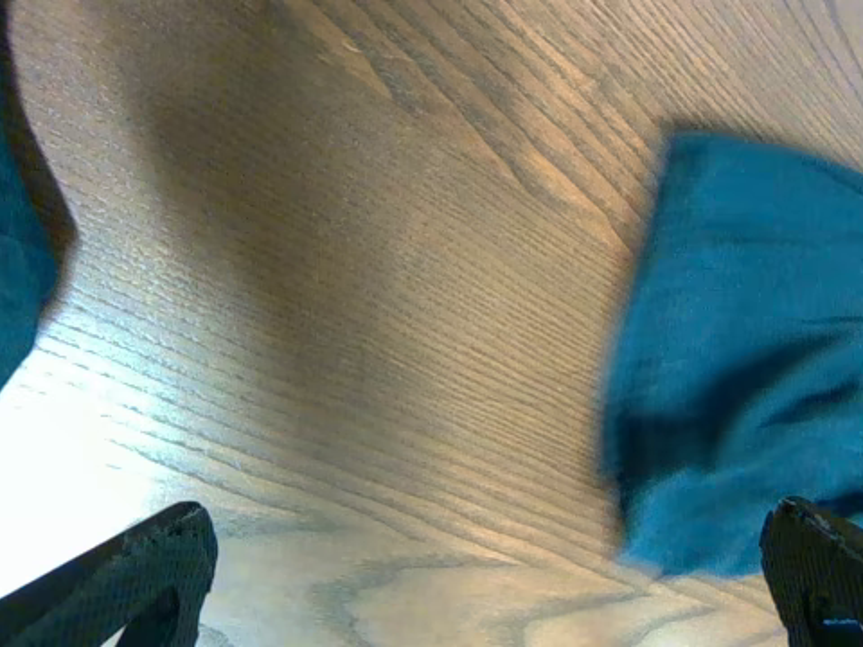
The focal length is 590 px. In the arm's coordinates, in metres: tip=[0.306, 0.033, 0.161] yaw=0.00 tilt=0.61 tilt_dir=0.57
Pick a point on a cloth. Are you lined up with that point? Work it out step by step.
Cloth: at (835, 371)
Going straight down, the gripper lands at: (274, 352)
Offset right in the image ≈ 0.378 m
Offset up in the image ≈ -0.043 m
Image right, in the arm's axes = (cos(yaw), sin(yaw)) = (cos(0.00), sin(0.00)) = (1.000, 0.000)
Image up, in the arm's axes = (-sin(yaw), cos(yaw)) = (0.000, 1.000)
Move = offset right * image right + offset up * image up = 0.378 * (1.000, 0.000) + (-0.043) * (0.000, 1.000) = (0.378, -0.043) m
Goal = tip + move = (0.306, 0.033) + (0.378, -0.043) = (0.684, -0.010) m
Length of the move = sqrt(0.378^2 + (-0.043)^2) = 0.380 m
Lined up (within 0.02 m)? 0.380 >= 0.02, so no
